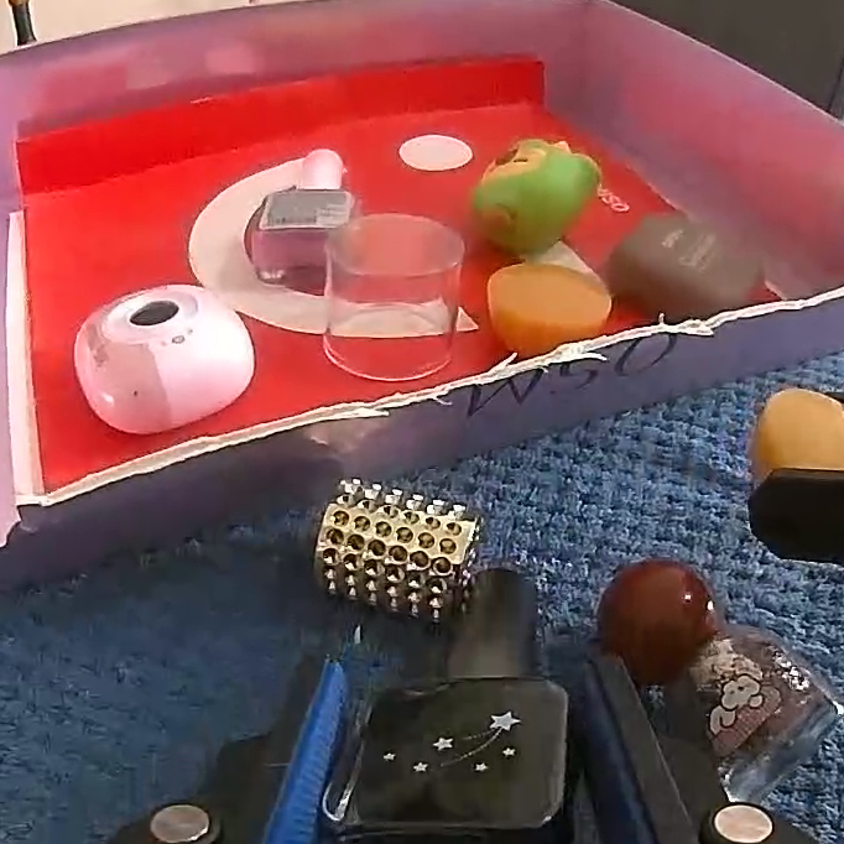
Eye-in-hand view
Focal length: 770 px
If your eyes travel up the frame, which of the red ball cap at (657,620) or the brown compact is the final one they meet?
The brown compact.
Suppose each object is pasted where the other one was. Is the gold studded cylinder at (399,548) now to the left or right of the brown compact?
Right.
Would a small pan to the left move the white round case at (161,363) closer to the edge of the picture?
No.
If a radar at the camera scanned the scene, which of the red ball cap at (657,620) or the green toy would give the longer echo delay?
The green toy.
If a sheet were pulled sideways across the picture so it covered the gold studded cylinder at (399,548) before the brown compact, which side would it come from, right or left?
Left.
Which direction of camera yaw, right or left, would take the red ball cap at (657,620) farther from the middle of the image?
Left.
